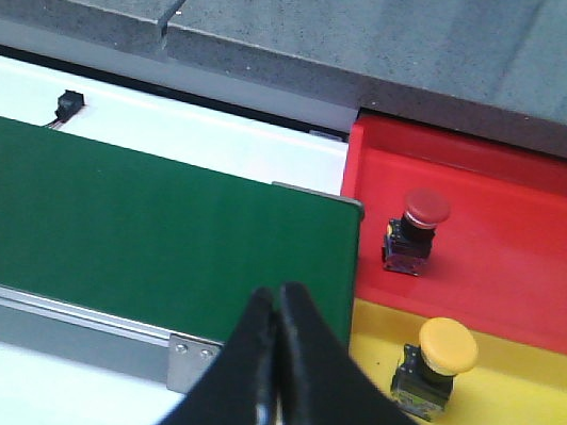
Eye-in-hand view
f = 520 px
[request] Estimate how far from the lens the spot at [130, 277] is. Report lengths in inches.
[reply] Approximately 13.5 inches.
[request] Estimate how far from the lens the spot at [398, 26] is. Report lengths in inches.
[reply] Approximately 24.8 inches.
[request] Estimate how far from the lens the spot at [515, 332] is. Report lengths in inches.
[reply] Approximately 16.3 inches.
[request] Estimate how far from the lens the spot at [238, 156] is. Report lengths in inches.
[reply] Approximately 21.8 inches.
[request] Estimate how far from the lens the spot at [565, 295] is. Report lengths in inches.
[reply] Approximately 19.5 inches.
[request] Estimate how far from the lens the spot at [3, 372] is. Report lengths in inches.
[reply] Approximately 14.0 inches.
